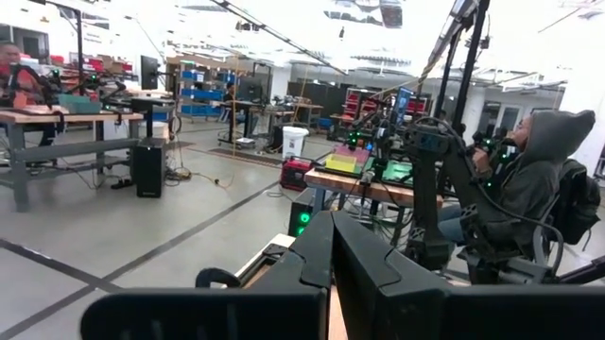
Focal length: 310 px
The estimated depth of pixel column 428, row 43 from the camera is 482 centimeters.
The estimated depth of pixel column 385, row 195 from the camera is 169 centimeters.
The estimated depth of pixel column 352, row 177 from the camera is 184 centimeters.
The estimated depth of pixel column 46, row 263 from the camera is 208 centimeters.
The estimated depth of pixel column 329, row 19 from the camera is 505 centimeters.
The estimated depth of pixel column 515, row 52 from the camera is 443 centimeters.
